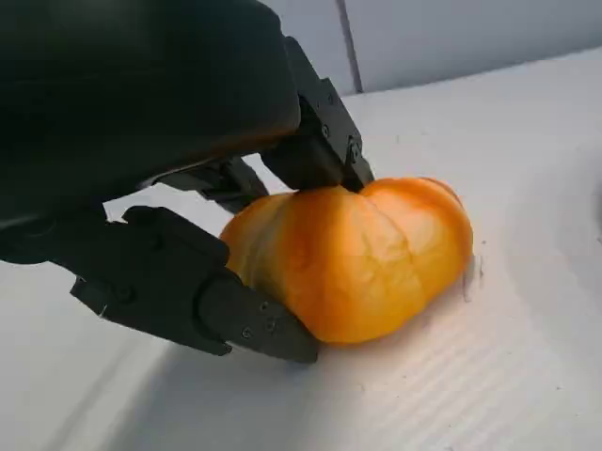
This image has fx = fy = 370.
From the viewpoint of this photo, the spot at [485, 378] is 123 millimetres away.
From the viewpoint of this photo, the spot at [572, 97] is 281 millimetres away.
From the viewpoint of this photo, the spot at [290, 406] is 135 millimetres away.
